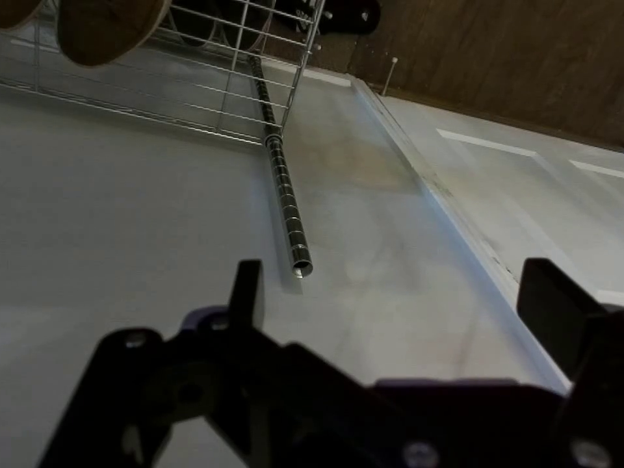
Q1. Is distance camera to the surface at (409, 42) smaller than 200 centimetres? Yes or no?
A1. Yes

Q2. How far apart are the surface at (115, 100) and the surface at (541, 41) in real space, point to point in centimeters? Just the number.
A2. 121.5

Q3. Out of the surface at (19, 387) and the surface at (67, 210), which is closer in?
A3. surface at (19, 387)

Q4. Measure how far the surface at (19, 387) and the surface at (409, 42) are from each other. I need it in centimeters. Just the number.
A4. 121.9

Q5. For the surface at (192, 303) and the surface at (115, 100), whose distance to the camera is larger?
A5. surface at (115, 100)

